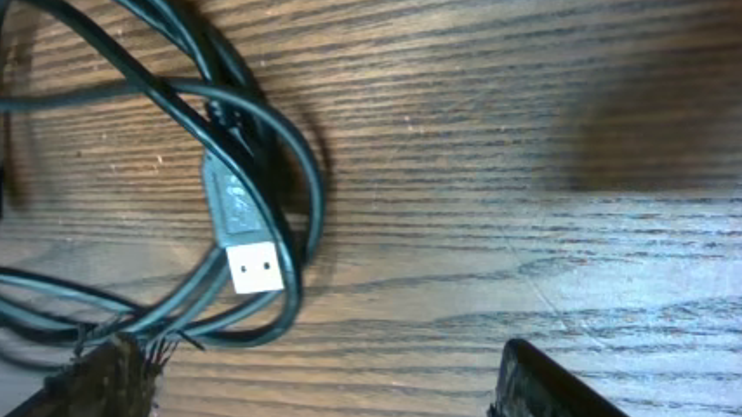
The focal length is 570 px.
Question: How far from the camera would you say the USB plug at <242, 237> is?
1) 14 cm
2) 25 cm
Answer: 1)

Question: The USB plug at <242, 237> length?
1) 6 cm
2) 4 cm
Answer: 2)

Question: 3 cm of clearance, enough for the USB plug at <242, 237>?
1) Yes
2) No
Answer: 1)

